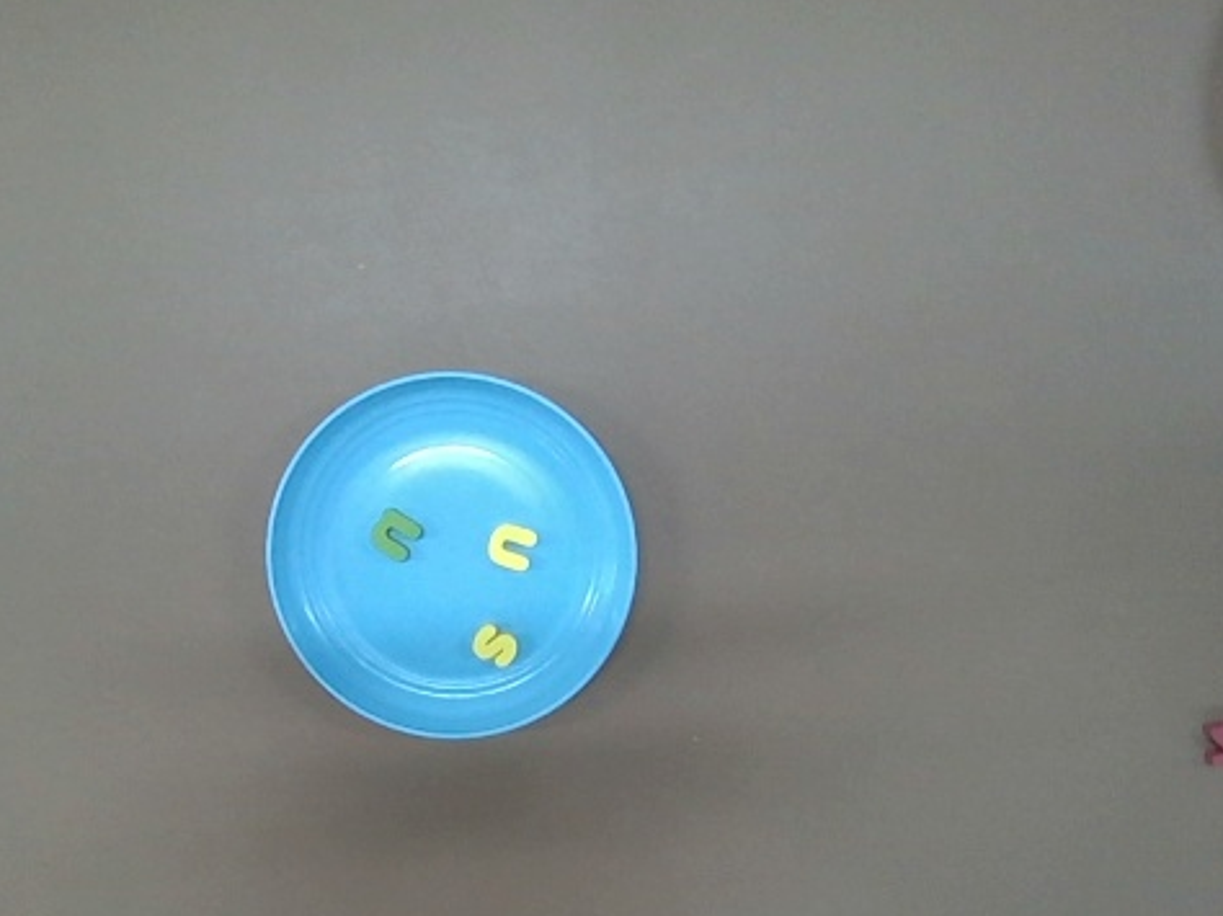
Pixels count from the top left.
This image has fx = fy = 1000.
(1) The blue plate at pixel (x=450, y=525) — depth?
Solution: The blue plate at pixel (x=450, y=525) sits about 548 mm away.
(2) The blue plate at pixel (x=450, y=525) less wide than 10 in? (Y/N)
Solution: Y
